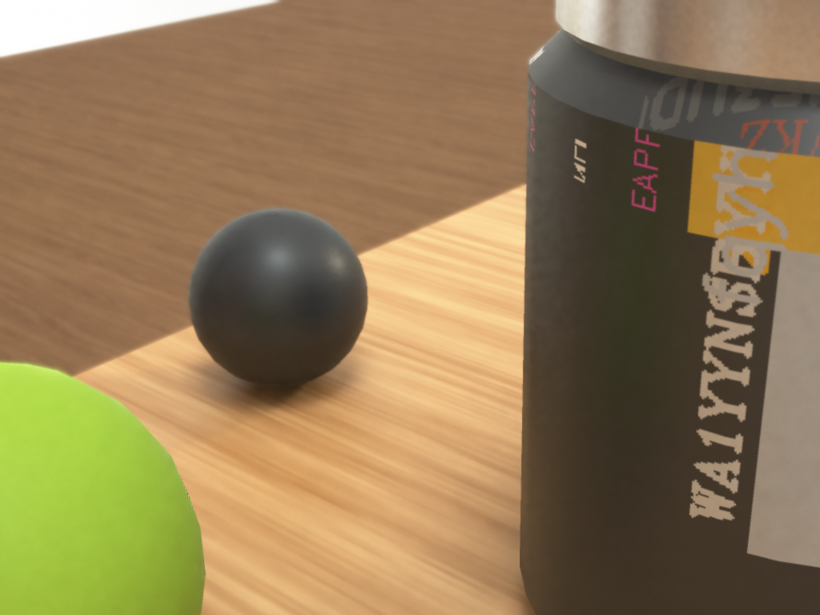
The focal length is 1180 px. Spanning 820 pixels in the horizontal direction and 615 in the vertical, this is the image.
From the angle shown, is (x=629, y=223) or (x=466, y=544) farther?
(x=466, y=544)

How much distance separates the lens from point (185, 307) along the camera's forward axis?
94.99 inches

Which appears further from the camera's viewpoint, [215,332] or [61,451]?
[215,332]

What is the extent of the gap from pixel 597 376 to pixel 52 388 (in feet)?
0.230

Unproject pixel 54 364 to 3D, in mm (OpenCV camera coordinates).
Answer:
(-660, 106, 2186)

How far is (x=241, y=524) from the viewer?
21.8 cm

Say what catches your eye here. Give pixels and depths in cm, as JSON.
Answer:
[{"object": "ball", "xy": [278, 297], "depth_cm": 24.3}]

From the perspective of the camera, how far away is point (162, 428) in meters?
0.251

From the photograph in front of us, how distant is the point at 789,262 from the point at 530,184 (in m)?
0.045

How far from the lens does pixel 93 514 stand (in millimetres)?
138

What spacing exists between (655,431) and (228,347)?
12.4 centimetres

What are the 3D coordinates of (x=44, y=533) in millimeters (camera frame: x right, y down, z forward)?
(-41, 26, 134)

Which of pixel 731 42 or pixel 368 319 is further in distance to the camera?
pixel 368 319

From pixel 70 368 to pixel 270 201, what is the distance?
96.3 centimetres

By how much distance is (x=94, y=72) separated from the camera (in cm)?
442.2

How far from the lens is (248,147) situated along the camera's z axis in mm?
3459

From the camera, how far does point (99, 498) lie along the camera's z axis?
0.460ft

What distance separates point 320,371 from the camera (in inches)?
10.11
